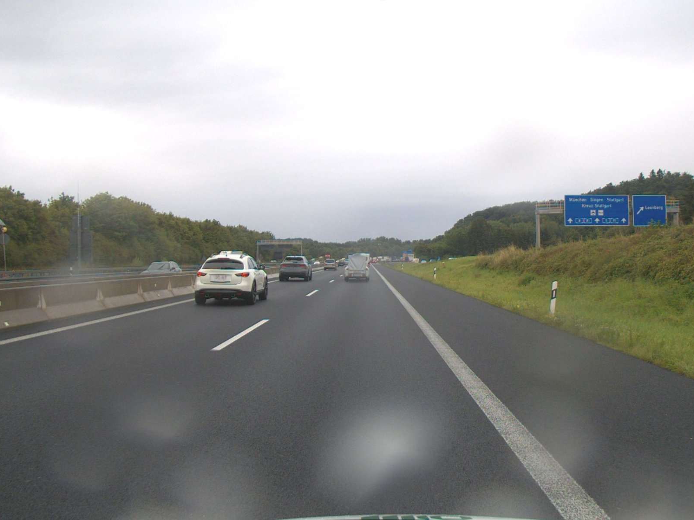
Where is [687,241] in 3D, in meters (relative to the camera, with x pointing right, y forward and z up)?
(10.96, 22.08, 0.57)

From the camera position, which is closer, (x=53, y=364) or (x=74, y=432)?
(x=74, y=432)

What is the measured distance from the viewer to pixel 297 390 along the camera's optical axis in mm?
8267

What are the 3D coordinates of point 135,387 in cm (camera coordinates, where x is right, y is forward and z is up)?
(-252, 849, -144)

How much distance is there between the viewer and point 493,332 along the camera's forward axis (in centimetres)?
1524

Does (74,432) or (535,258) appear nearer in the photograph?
(74,432)

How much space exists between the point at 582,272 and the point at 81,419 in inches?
1056

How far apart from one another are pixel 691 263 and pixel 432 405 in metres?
15.0

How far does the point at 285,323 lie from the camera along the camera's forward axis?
55.9ft

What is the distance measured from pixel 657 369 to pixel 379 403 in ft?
15.9

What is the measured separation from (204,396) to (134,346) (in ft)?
16.3

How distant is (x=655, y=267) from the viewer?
2244 centimetres

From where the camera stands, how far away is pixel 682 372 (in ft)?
31.4

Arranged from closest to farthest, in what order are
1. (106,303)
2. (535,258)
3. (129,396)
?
(129,396) < (106,303) < (535,258)

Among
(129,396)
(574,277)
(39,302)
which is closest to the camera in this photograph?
(129,396)

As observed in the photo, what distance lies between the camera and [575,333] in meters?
15.3

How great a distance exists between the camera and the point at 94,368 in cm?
1001

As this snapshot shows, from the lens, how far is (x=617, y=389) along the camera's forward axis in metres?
8.45

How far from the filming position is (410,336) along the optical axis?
564 inches

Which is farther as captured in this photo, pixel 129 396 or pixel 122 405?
pixel 129 396

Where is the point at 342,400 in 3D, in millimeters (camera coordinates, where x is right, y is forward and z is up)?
(-46, 7733, -1477)

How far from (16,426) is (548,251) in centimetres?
3687

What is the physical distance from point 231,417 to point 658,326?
433 inches
